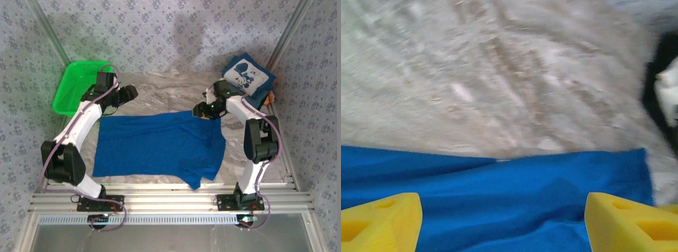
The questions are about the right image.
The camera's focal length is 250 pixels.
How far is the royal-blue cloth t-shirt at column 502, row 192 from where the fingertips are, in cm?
23 centimeters, roughly.
